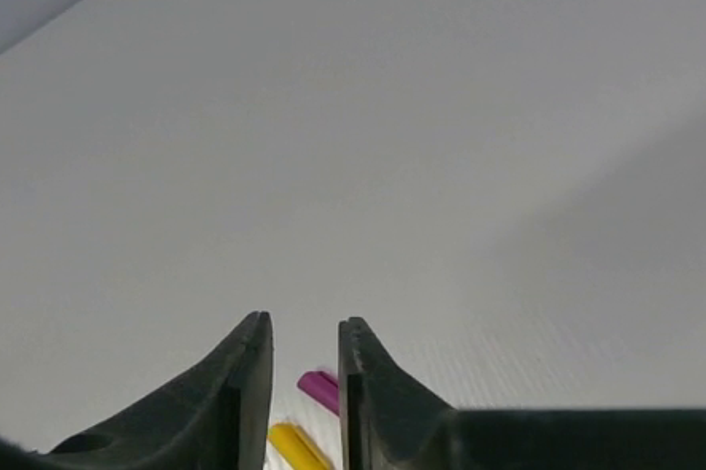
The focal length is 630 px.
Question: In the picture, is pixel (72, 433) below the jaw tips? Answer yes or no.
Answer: Yes.

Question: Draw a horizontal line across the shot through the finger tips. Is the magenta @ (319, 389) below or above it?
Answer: Below.

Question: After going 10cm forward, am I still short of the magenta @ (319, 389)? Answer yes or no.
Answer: No.

